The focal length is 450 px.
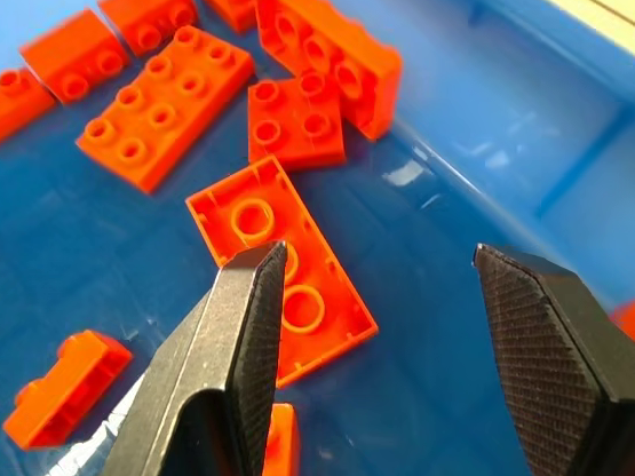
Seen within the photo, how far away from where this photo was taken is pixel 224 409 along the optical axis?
6.1cm

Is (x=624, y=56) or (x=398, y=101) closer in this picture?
(x=624, y=56)

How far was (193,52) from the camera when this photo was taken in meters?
0.176

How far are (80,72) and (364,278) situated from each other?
13.9 cm

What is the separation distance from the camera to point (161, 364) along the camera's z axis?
0.064 meters

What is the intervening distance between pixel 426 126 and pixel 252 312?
0.346 feet

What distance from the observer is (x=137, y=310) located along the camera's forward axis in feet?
0.469

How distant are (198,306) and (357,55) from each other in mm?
101

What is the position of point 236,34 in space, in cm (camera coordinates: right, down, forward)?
(-3.5, -8.7, 19.0)

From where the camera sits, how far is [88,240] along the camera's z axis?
15.3 centimetres

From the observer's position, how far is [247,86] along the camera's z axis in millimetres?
177

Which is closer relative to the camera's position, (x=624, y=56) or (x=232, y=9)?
(x=624, y=56)

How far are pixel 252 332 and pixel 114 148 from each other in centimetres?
11.9

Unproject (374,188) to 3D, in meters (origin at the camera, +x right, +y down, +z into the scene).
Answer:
(0.019, -0.017, 0.153)

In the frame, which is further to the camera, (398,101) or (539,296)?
(398,101)

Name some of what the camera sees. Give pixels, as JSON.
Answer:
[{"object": "upturned orange brick", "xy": [288, 282]}]

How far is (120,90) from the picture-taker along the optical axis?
167 mm

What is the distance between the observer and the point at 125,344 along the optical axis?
0.456 feet
